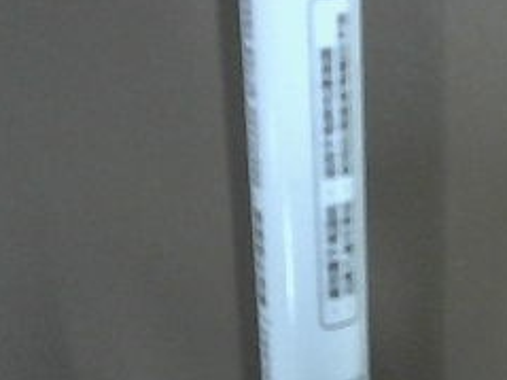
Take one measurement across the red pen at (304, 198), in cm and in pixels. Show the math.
True size: about 1.5 cm
Edge pixels: (252, 200), (364, 197)
Apparent size = sqrt((364 - 252)^2 + (200 - 197)^2) = 112 px
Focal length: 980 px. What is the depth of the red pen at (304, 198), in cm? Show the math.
Depth = focal length * true size / apparent size = 980 * 1.5 / 112 = 13.1 cm
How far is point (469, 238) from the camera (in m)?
0.144
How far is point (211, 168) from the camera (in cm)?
14.3
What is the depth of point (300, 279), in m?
0.132
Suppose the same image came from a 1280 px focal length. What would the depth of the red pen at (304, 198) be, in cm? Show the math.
Depth = focal length * true size / apparent size = 1280 * 1.5 / 112 = 17.1 cm
